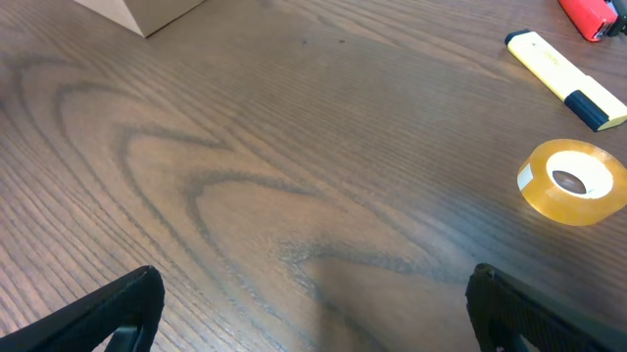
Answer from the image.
To face the highlighter at (593,103) head-on, the arm should shift in its camera frame up.
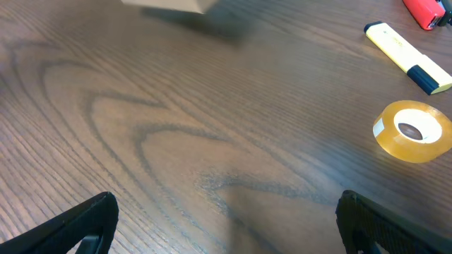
To face the highlighter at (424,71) head-on, the arm should shift in its camera frame up.
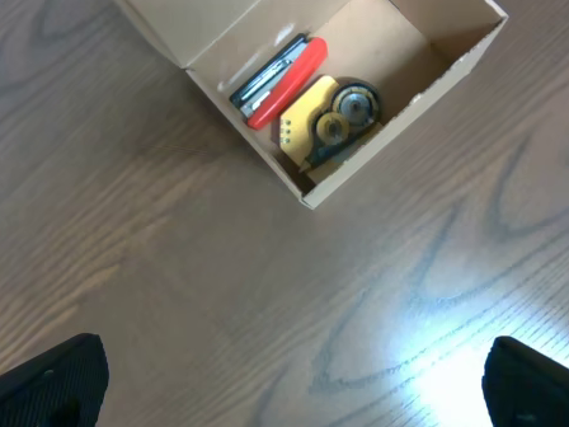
To face the box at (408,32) head-on, the arm should shift in its camera frame up.
